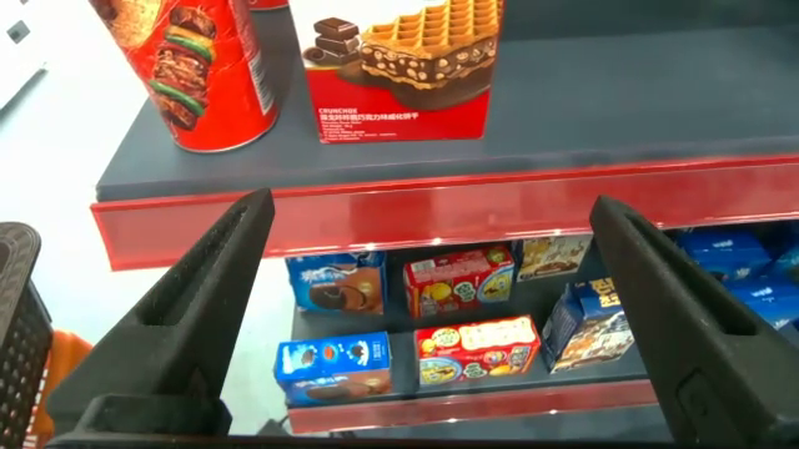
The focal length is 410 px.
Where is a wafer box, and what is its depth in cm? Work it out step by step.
Position in the image: (397, 55)
Edges: (306, 71), (492, 71)
Span in pixels = 492 - 306 = 186 px
Actual span ~ 9.7 cm
Distance = focal length * actual span / span in pixels = 410 * 9.7 / 186 = 21.4 cm
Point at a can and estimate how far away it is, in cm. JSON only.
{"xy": [187, 41], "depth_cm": 20.3}
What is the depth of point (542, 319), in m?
0.602
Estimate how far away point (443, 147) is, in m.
0.240
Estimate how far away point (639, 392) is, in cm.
55.5
